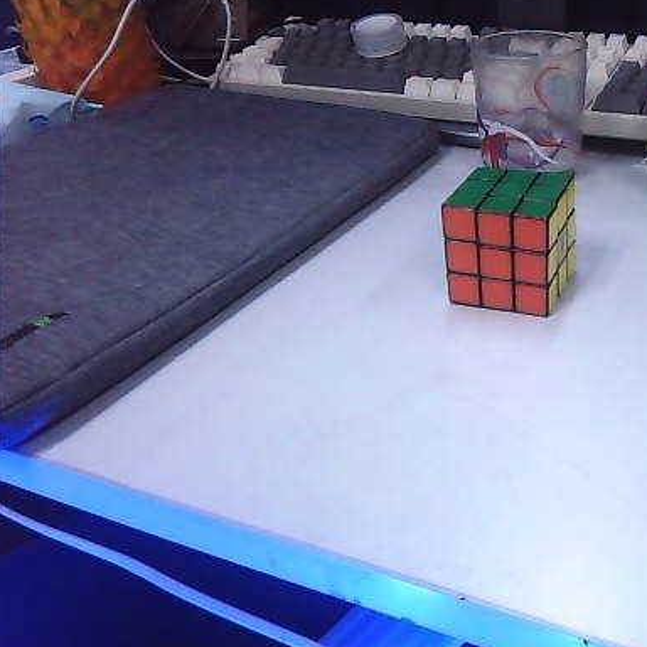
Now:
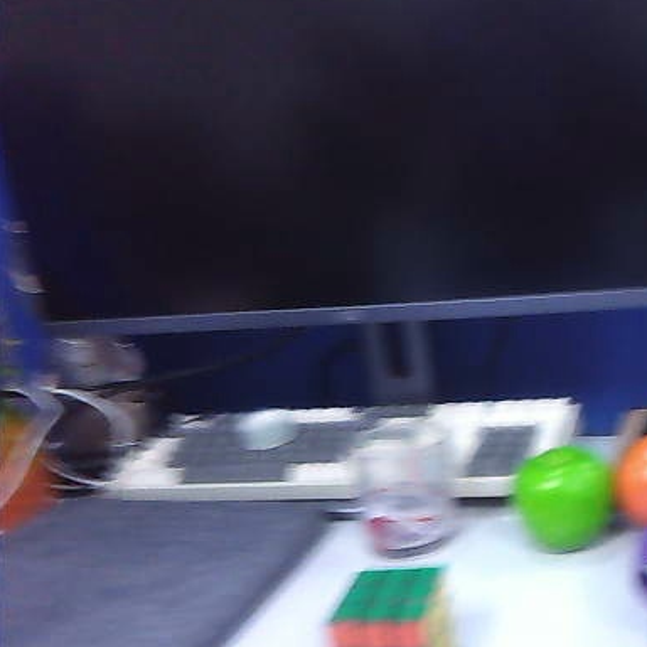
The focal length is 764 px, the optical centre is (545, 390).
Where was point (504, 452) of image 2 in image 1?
[644, 90]
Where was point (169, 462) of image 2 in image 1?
[270, 59]
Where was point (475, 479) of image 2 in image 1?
[608, 115]
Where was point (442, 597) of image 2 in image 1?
[567, 205]
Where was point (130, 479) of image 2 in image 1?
[230, 72]
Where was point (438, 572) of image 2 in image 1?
[565, 176]
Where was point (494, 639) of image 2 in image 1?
[617, 272]
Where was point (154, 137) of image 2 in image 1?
out of view
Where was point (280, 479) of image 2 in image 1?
[390, 90]
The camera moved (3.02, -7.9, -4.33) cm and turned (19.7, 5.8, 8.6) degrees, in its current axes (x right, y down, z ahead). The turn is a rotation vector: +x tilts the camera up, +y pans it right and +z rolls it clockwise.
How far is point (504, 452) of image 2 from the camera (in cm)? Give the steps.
Match in image 1: (644, 90)
Lens distortion: small
Corrected for the turn = (644, 90) rotated by (-19.7, -5.8, -8.6) degrees = (538, 362)
Shift in y = 362 - 452 = -90 px
Pixels from centre = 362 - 390 = -28 px
Depth = (focal length * move down - pixels from centre * move ahead) / shift = (764 * (-7.9) - (-28) * (-4.33)) / (-90) = (-6035.6 - 121.24) / (-90) = -6156.84 / (-90) = 68.4 cm
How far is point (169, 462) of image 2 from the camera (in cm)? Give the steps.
Match in image 1: (270, 59)
Lens distortion: small
Corrected for the turn = (270, 59) rotated by (-19.7, -5.8, -8.6) degrees = (177, 380)
Shift in y = 380 - 462 = -82 px
Pixels from centre = 380 - 390 = -10 px
Depth = (focal length * move down - pixels from centre * move ahead) / shift = (764 * (-7.9) - (-10) * (-4.33)) / (-82) = (-6035.6 - 43.3) / (-82) = -6078.9 / (-82) = 74.1 cm
